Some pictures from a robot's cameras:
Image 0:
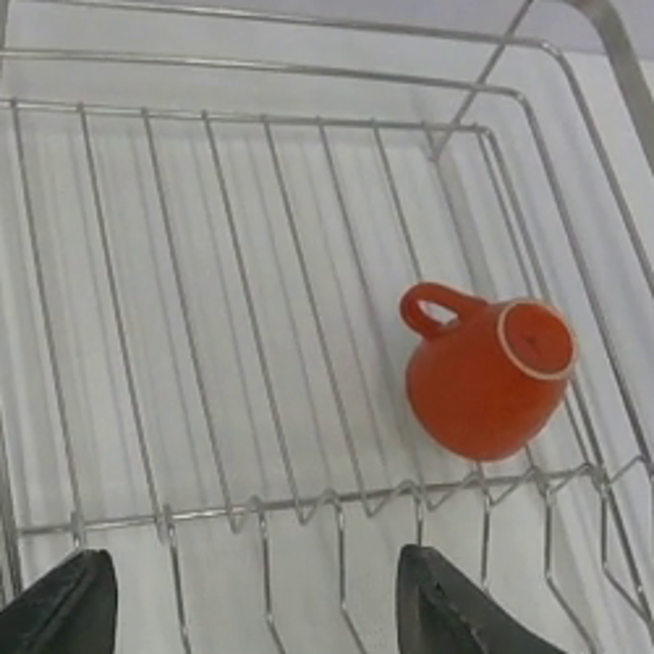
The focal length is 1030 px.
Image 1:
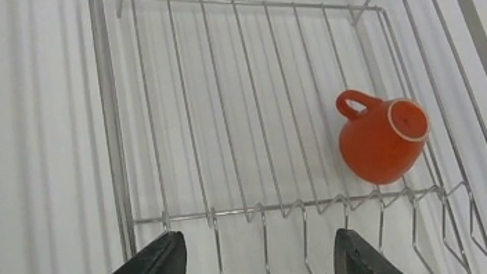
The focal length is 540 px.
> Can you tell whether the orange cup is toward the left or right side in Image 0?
right
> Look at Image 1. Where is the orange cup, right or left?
right
